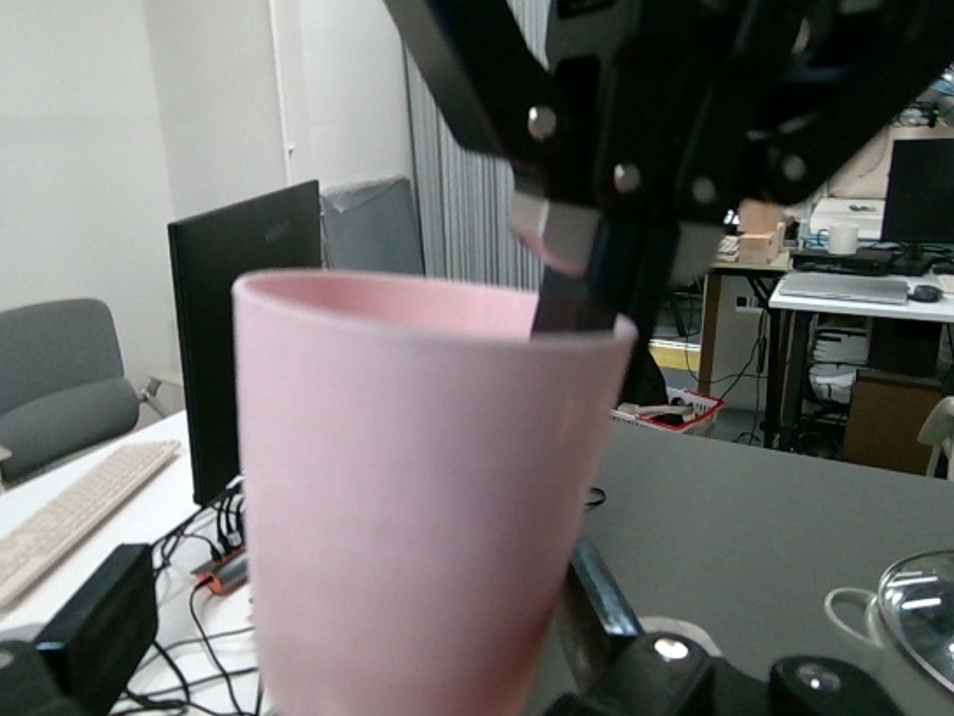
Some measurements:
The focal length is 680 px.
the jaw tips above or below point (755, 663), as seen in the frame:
above
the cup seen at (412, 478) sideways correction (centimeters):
right by 1.2
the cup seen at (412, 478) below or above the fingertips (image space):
above
